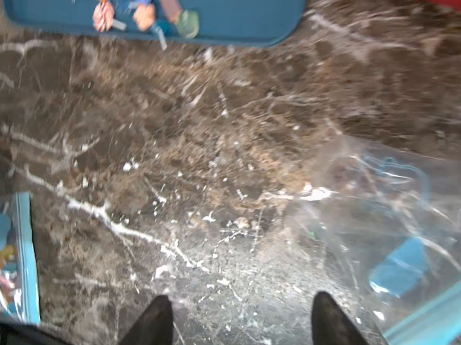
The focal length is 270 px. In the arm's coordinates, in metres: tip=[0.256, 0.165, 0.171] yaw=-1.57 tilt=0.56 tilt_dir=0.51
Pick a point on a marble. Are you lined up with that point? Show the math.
Marble: at (152, 144)
Where the gripper would land: (292, 217)
Gap right in the picture: about -0.153 m
Gap up in the picture: about 0.066 m
Picture right, in the arm's axes = (cos(yaw), sin(yaw)) = (cos(-1.57), sin(-1.57)) = (0.001, -1.000)
Picture up, in the arm's axes = (-sin(yaw), cos(yaw)) = (1.000, 0.001)
Move = gap right * picture right + gap up * picture up = -0.153 * (0.001, -1.000) + 0.066 * (1.000, 0.001) = (0.066, 0.153) m
Goal = tip + move = (0.256, 0.165) + (0.066, 0.153) = (0.322, 0.318) m
Distance to move = sqrt(0.066^2 + 0.153^2) = 0.167 m
Lined up (within 0.02 m)? 0.167 >= 0.02, so no
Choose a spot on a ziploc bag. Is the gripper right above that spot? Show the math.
Ziploc bag: at (4, 299)
Where the gripper would land: (292, 217)
Gap right in the picture: about -0.366 m
Gap up in the picture: about -0.120 m
Picture right, in the arm's axes = (cos(yaw), sin(yaw)) = (cos(-1.57), sin(-1.57)) = (0.001, -1.000)
Picture up, in the arm's axes = (-sin(yaw), cos(yaw)) = (1.000, 0.001)
Move = gap right * picture right + gap up * picture up = -0.366 * (0.001, -1.000) + (-0.120) * (1.000, 0.001) = (-0.120, 0.366) m
Goal = tip + move = (0.256, 0.165) + (-0.120, 0.366) = (0.136, 0.531) m
Distance to move = sqrt((-0.120)^2 + 0.366^2) = 0.385 m
Lined up (within 0.02 m)? 0.385 >= 0.02, so no
